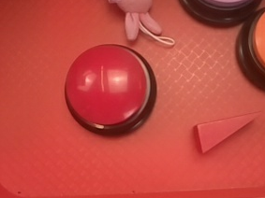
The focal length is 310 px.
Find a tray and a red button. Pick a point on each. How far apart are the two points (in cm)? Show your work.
Tray: at (2, 188), depth ≈ 29.2 cm
Red button: at (109, 88), depth ≈ 27.1 cm
Gap across the image ≈ 14.2 cm
Depth gap = 29.2 - 27.1 = 2.1 cm
Total distance = sqrt(gap across the image^2 + depth gap^2) = sqrt(14.2^2 + 2.1^2) = 14.4 cm
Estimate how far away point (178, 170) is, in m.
0.298
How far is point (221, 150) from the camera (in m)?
0.300
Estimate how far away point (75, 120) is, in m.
0.300
